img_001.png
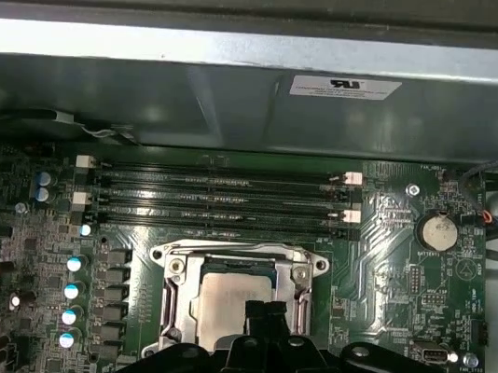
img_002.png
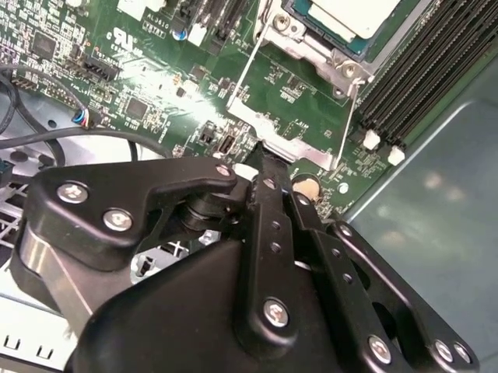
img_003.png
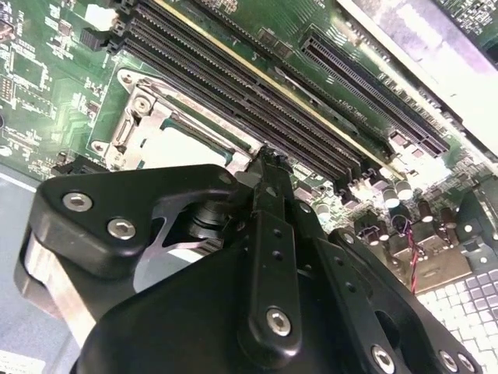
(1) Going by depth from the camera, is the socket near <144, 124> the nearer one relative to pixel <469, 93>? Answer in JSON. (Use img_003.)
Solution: {"estimate": false}
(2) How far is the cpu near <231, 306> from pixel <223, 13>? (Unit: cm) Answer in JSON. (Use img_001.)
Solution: {"estimate_cm": 16.7}
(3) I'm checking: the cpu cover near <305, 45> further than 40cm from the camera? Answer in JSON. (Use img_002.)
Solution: {"estimate": false}
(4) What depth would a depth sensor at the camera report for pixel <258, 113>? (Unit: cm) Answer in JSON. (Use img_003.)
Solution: {"estimate_cm": 15.7}
